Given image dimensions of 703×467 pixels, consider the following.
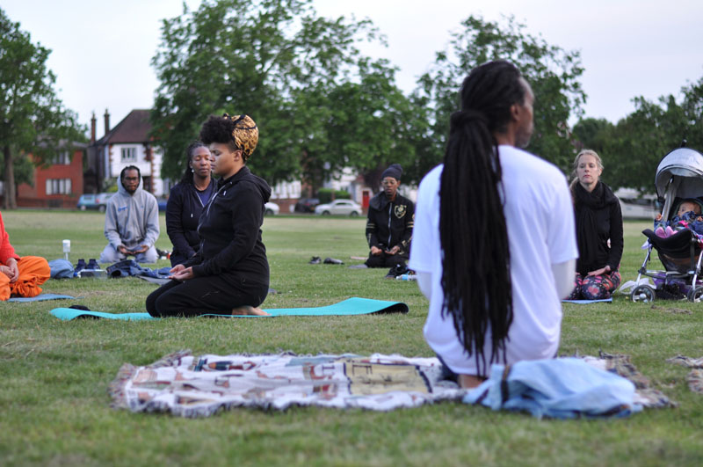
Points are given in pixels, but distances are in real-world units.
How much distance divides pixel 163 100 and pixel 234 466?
140 ft

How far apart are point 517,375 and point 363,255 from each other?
1431cm

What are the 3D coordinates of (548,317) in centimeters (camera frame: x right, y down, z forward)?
(95, 40, 372)

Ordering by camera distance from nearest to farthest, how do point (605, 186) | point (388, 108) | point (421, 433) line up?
point (421, 433) < point (605, 186) < point (388, 108)

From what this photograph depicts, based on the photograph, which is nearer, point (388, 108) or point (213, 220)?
point (213, 220)

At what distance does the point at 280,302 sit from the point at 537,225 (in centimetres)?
519

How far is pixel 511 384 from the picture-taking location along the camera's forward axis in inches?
138

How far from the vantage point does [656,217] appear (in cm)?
922

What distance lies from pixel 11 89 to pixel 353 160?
23.3m

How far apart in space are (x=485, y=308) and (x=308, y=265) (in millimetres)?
10789

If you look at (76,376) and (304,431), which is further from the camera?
(76,376)

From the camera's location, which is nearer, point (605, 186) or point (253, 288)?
point (253, 288)

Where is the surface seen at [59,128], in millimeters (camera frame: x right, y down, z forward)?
(-20444, -7317, 53969)

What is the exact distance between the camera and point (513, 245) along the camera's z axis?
3664mm

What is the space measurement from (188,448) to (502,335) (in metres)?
1.56

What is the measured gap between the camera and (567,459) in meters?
2.85

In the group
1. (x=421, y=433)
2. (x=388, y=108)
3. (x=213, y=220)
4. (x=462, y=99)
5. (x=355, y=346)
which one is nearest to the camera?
(x=421, y=433)

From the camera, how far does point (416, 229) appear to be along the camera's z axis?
12.9 ft

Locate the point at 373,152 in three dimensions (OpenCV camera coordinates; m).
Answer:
(1.40, -5.05, 48.16)

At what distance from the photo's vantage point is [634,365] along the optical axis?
4.65 m

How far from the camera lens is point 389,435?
124 inches

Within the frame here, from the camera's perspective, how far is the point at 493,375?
3572 mm

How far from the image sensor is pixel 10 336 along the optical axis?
227 inches
